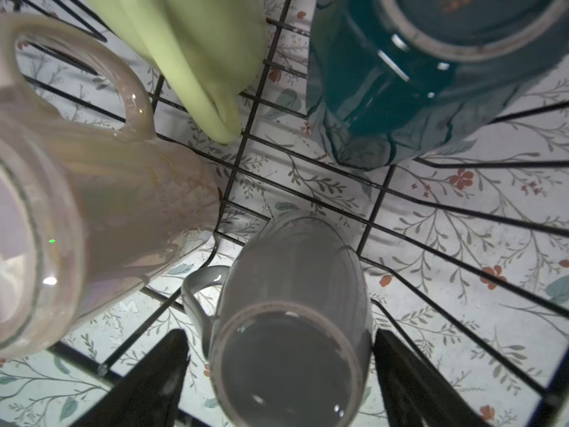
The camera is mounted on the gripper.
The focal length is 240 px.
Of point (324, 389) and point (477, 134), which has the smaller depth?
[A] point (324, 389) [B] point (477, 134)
[A]

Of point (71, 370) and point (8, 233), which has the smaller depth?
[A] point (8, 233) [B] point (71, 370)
[A]

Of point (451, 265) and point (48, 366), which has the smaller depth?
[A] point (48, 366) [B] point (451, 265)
[B]

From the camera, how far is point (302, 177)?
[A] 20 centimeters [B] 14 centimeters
[A]

